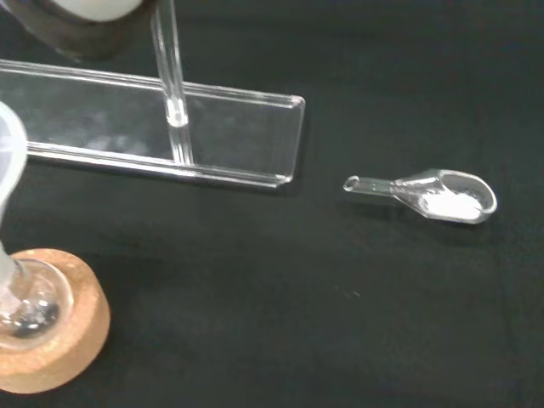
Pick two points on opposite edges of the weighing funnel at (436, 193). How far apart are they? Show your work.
Real size ≈ 11.1 cm
Endpoints: (346, 180), (497, 203)
Size in pixels = √((497 − 346)² + (203 − 180)²) = 153 px
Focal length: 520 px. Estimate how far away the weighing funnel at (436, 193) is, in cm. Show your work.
Distance from the camera = focal length × real size ÷ size in pixels = 520 × 11.1 ÷ 153 = 37.7 cm
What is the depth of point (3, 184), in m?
0.195
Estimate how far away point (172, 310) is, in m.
0.330
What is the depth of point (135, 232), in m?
0.365
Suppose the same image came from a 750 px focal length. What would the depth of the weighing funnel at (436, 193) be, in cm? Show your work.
Distance from the camera = focal length × real size ÷ size in pixels = 750 × 11.1 ÷ 153 = 54.4 cm
